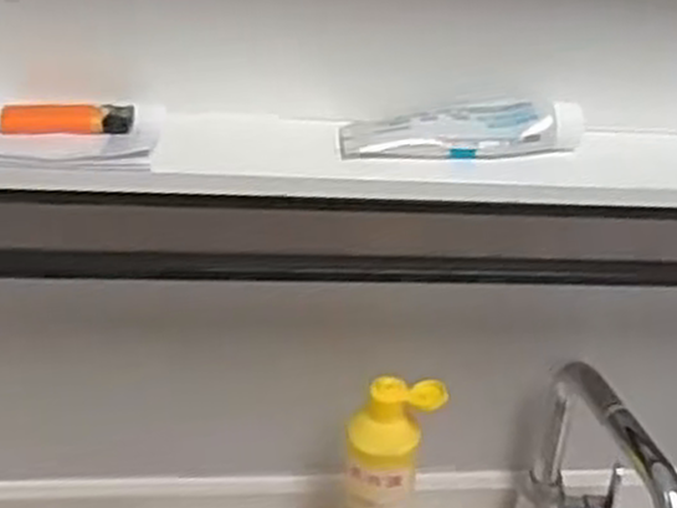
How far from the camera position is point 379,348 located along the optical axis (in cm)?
92.4

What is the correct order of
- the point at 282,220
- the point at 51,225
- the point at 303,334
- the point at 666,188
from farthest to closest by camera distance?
the point at 303,334
the point at 282,220
the point at 51,225
the point at 666,188

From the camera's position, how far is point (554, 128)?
2.169ft

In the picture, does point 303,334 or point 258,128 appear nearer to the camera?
point 258,128

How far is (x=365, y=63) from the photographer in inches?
31.25

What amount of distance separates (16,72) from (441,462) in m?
0.503

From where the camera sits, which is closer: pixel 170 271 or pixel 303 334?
pixel 170 271

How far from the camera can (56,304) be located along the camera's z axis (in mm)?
859

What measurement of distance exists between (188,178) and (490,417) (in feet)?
1.414

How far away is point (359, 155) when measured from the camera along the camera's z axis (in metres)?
0.653

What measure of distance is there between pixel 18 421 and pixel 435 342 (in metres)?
0.366

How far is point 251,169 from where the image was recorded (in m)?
0.640

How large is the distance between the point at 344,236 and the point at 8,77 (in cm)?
29.5

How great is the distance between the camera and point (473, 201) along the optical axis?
659 millimetres

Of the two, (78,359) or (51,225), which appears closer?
(51,225)

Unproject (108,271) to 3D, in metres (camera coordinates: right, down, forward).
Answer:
(-0.174, 0.011, 0.785)

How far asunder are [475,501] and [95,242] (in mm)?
425

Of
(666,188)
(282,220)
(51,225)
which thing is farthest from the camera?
(282,220)

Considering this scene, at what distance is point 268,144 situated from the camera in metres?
0.657

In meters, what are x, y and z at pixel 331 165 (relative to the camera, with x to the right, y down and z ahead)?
(-0.004, -0.059, 0.649)

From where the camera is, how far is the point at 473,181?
655mm

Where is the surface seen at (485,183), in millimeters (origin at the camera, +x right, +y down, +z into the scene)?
(99, -48, 655)

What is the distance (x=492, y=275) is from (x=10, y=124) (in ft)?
1.369
